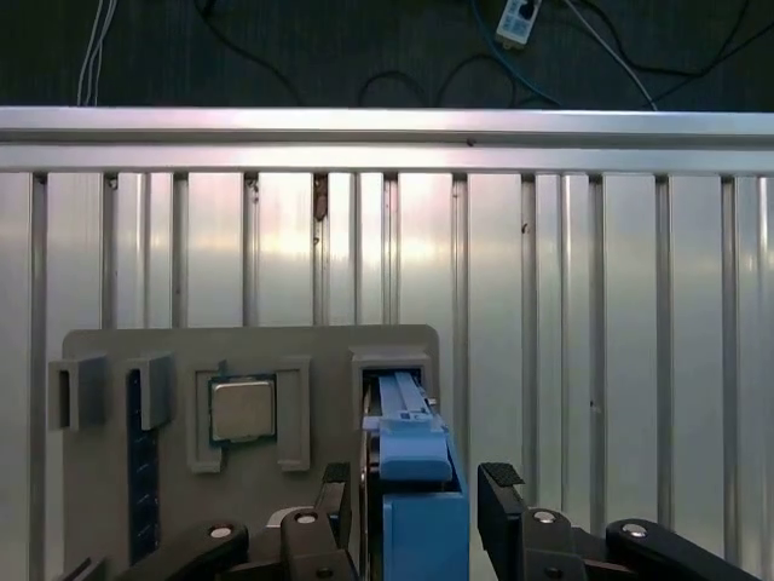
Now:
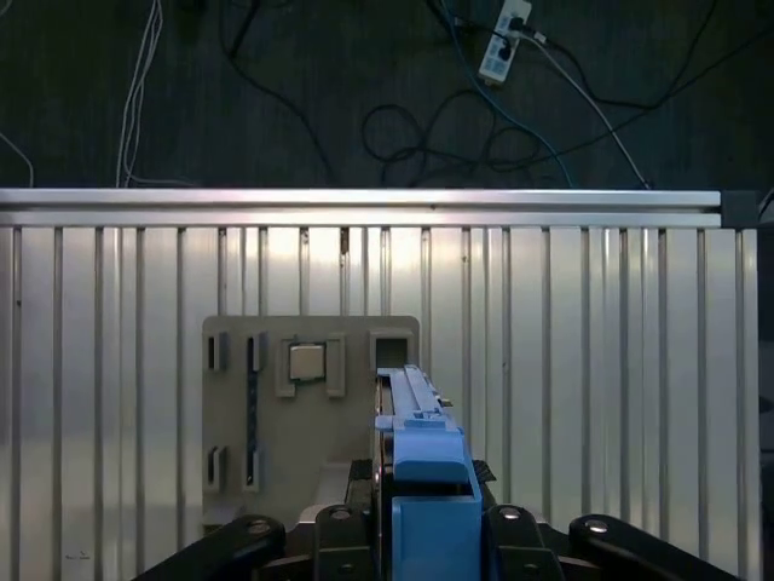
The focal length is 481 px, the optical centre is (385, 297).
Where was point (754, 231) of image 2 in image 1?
out of view
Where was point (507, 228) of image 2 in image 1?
[597, 176]
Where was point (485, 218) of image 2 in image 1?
[559, 159]
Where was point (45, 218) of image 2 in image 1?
out of view
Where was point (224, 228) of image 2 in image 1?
[114, 174]
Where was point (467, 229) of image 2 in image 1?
[529, 177]
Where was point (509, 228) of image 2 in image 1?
[601, 175]
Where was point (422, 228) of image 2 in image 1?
[454, 175]
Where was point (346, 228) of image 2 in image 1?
[323, 174]
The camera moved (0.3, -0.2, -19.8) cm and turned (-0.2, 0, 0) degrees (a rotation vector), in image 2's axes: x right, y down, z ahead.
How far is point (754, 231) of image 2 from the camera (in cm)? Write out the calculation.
Match in image 1: out of view, so can't triangulate
Depth ~ 48.4 cm
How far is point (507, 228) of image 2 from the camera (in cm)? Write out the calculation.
Match in image 1: (597, 176)
Lens distortion: small
Corrected for the turn = (597, 176) rotated by (0.2, 0, 0) degrees = (597, 174)
Disparity in x = 597 - 507 = 90 px
Pixels from centre = 597 - 385 = 212 px
Depth = (focal length * move right - pixels from centre * move ahead) / disparity = (481 * 0.3 - 212 * (-19.8)) / 90 = (144.3 - (-4197.6)) / 90 = 4341.9 / 90 = 48.2 cm
